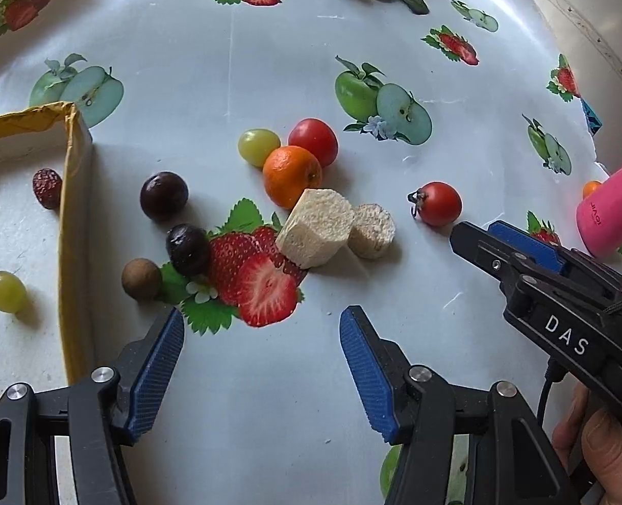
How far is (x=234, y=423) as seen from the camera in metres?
0.140

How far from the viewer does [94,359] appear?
12.6cm

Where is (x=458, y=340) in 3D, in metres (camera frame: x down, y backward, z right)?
(0.058, -0.184, 0.098)

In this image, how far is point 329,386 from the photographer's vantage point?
0.158 m

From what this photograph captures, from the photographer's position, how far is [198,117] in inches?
7.49

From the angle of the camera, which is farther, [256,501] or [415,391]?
[256,501]

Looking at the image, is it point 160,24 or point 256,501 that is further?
point 160,24

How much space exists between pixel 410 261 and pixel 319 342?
79mm

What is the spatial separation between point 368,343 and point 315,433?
3.30 inches

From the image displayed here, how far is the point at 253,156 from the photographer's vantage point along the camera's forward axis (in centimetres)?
18.0

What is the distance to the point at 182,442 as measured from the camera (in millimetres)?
129

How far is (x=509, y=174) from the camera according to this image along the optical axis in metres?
0.254

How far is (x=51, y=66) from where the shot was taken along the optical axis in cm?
16.0

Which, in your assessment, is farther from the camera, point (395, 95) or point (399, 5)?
point (399, 5)

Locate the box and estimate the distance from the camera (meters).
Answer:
[73, 182], 0.125 meters

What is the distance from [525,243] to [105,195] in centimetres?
26.3

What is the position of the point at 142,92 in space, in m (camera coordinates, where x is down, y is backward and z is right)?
(-0.116, -0.182, -0.119)

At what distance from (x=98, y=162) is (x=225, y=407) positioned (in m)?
0.169
